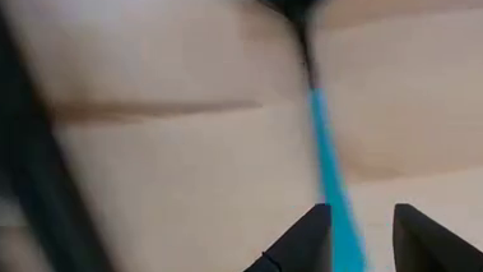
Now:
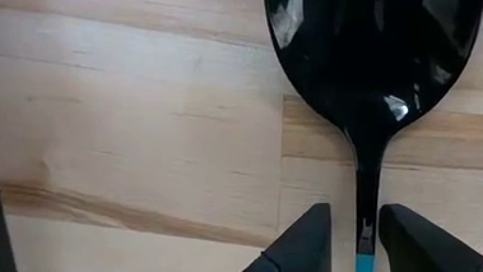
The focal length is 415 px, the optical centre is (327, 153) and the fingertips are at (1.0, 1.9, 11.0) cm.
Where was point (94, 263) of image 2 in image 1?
[136, 152]
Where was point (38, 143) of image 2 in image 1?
[81, 73]
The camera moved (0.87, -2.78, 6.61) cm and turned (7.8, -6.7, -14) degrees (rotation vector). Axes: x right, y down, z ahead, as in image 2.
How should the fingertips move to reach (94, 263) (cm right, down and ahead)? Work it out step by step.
In image 1: (136, 152)
Lens distortion: small
Without the rotation = (136, 152) rotated by (-7.8, 6.7, 14) degrees = (190, 168)
Parallax in x = 190 - 94 = 96 px
Pixels from centre = 190 - 327 = -137 px
Depth = (focal length * move right - pixels from centre * move ahead) / parallax = (415 * 0.87 - (-137) * 6.61) / 96 = (361.05 - (-905.57)) / 96 = 1266.62 / 96 = 13.2 cm
Right of the camera = (x - centre x) * depth / focal length = (94 - 327) * 13.2 / 415 = -7.4 cm
Down from the camera = (y - centre y) * depth / focal length = (263 - 153) * 13.2 / 415 = 3.5 cm
Offset = (right, down, depth) - fingertips = (-7.4, 3.5, 13.2) - (1.0, 1.9, 11.0) = (-8.4, 1.6, 2.2) cm
Would the fingertips close on that exact spot? no
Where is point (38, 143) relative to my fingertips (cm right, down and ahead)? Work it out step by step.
In image 1: (81, 73)
Lens distortion: small
Without the rotation = (81, 73) rotated by (-7.8, 6.7, 14) degrees = (165, 86)
Parallax in x = 165 - 38 = 127 px
Pixels from centre = 165 - 327 = -162 px
Depth = (focal length * move right - pixels from centre * move ahead) / parallax = (415 * 0.87 - (-162) * 6.61) / 127 = (361.05 - (-1070.82)) / 127 = 1431.87 / 127 = 11.3 cm
Right of the camera = (x - centre x) * depth / focal length = (38 - 327) * 11.3 / 415 = -7.9 cm
Down from the camera = (y - centre y) * depth / focal length = (143 - 153) * 11.3 / 415 = -0.3 cm
Offset = (right, down, depth) - fingertips = (-7.9, -0.3, 11.3) - (1.0, 1.9, 11.0) = (-8.9, -2.2, 0.3) cm
Would the fingertips close on that exact spot? no
